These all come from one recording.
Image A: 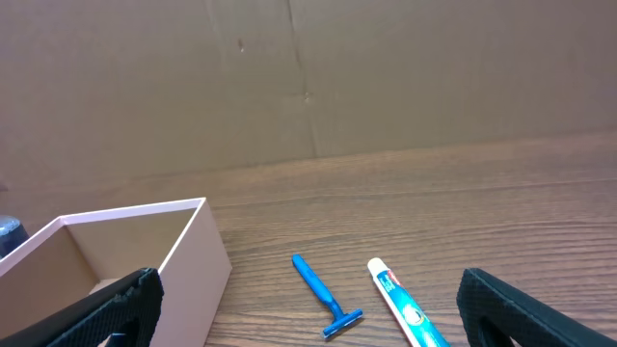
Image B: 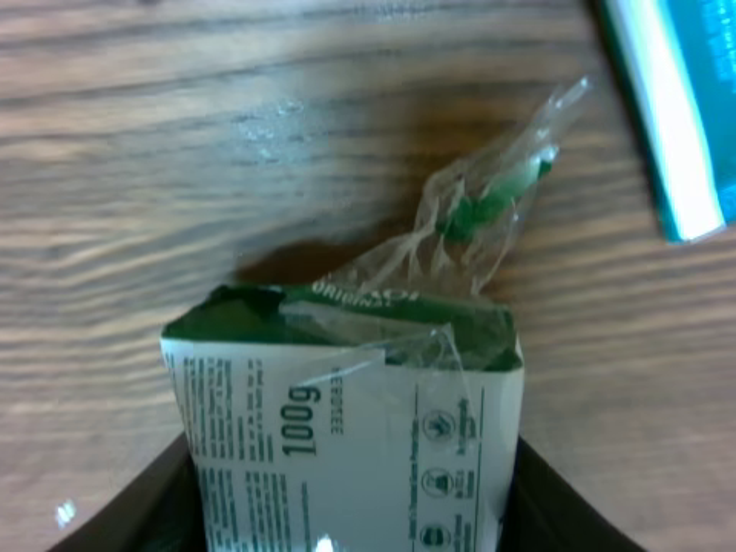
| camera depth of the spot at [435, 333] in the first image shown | 24.8 cm |
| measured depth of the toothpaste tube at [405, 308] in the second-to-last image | 26.9 cm |
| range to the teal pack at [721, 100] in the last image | 8.2 cm |
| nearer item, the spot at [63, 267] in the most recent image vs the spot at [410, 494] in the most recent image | the spot at [410, 494] in the most recent image |
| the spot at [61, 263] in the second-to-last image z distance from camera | 35.3 cm |
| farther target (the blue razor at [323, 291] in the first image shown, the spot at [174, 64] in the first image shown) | the spot at [174, 64] in the first image shown |
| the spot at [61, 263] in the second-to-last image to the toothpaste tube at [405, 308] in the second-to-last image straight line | 37.5 cm |
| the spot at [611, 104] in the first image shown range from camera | 53.0 cm |
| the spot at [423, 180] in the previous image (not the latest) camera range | 49.5 cm |
